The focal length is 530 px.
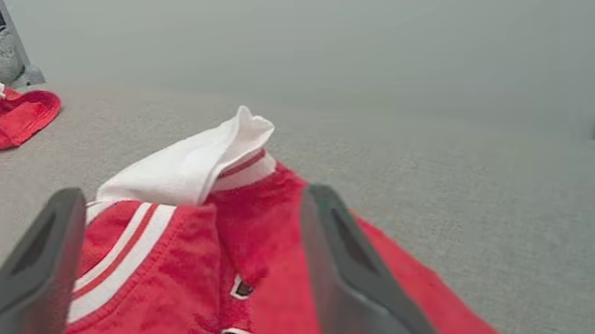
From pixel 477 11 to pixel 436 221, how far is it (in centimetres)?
37.4

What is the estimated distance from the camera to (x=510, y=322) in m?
0.254

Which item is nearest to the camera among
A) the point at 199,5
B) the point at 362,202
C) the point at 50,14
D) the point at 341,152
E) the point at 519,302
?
the point at 519,302

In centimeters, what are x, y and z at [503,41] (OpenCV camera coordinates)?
(21.2, -13.4, 61.9)

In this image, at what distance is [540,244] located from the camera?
29.3 cm

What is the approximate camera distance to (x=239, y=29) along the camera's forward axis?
74.2 centimetres

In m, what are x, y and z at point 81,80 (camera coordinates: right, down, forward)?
(-0.407, -0.164, 0.950)

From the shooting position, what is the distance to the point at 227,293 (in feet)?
0.858

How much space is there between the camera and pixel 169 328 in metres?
0.224

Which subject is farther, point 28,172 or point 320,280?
point 28,172

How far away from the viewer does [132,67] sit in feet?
2.867

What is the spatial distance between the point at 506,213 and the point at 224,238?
154 millimetres

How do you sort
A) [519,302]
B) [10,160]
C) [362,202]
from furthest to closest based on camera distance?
[10,160]
[362,202]
[519,302]

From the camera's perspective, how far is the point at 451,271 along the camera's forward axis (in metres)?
0.281

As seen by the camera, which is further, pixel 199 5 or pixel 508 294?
pixel 199 5

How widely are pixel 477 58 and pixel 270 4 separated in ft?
0.836

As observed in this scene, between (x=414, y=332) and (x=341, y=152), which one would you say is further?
(x=341, y=152)

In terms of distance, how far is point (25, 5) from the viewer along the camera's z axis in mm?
899

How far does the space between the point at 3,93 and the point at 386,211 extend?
0.398 meters

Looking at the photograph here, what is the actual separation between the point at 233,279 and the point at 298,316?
0.172 ft

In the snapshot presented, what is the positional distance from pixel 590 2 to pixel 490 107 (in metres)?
0.146

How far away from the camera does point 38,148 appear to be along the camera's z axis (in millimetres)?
439

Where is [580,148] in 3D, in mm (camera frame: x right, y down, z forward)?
(173, -12, 376)
